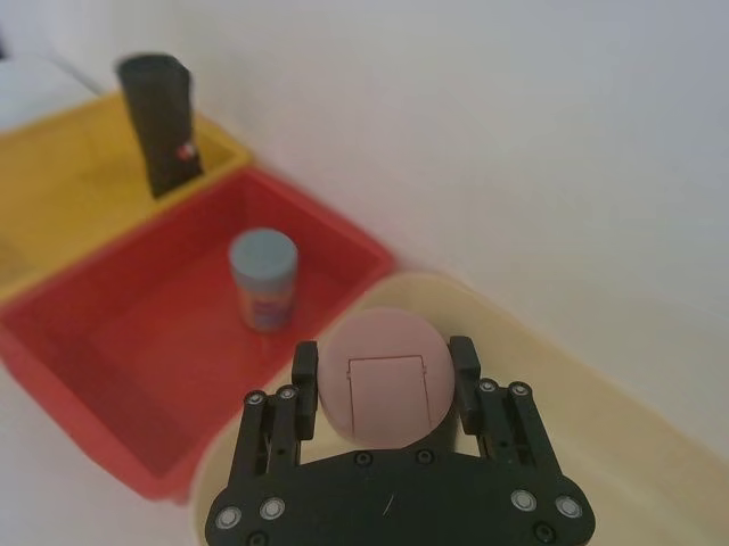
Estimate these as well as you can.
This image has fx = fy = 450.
A grasp on the grey-blue-lidded jar at x=264, y=256 requires a jaw opening of about 2 in.
For the yellow bin at x=74, y=190 versus the grey-blue-lidded jar at x=264, y=256, closer to the camera is the grey-blue-lidded jar.
